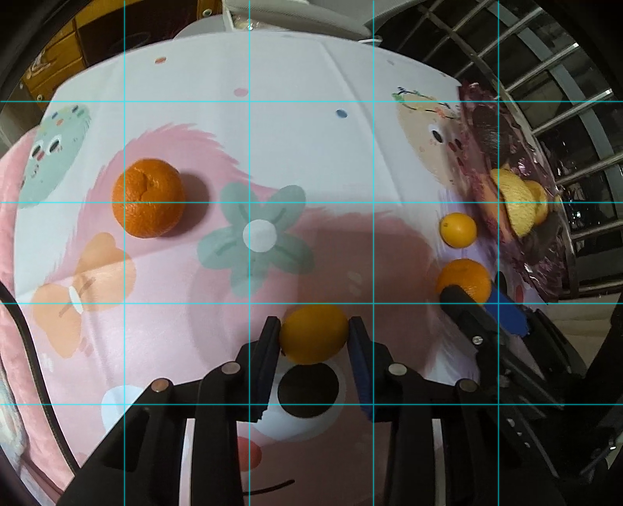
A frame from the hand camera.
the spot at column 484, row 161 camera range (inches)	5.1
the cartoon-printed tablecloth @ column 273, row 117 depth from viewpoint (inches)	6.3
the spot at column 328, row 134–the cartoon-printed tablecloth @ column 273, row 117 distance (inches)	1.8
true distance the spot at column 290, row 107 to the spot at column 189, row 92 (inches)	3.5
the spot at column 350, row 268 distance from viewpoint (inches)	6.3
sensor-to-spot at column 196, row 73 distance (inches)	5.7
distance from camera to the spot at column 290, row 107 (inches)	6.6
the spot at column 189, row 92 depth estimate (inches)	5.6
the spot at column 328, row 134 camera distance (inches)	6.8
